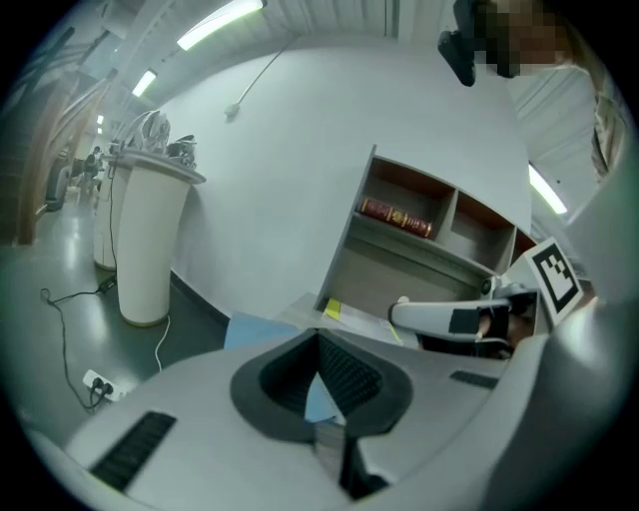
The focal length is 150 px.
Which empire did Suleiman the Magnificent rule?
The Ottoman Empire
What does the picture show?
It shows a gripper's wide-angle view of a room with a shelf unit, a white stand and ceiling lights.
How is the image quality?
It's a slightly soft fisheye image with strong distortion and dark corners.
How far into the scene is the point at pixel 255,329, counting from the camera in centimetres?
Approx. 26.7 cm.
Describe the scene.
A fisheye view looks past a pale gripper with dark textured pads into an indoor room with a plain light wall. A grey shelf unit holding a dark red and gold item stands on the right, near a white device with a black-and-white square marker. On the left, a white rounded stand rises from a grey floor with cables and a power strip.
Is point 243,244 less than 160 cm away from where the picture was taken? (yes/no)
Yes.
